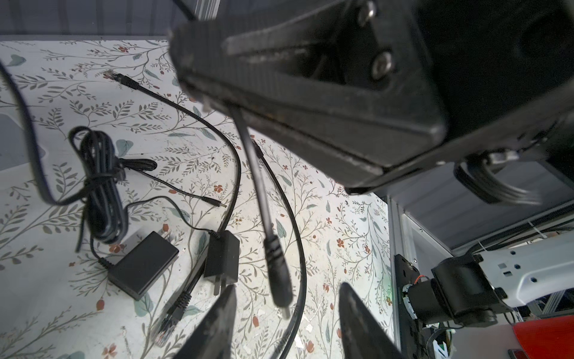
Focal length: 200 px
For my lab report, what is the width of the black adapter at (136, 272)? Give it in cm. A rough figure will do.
About 4 cm, judging by the image.
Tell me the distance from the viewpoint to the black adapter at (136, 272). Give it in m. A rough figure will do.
Roughly 0.19 m from the viewpoint.
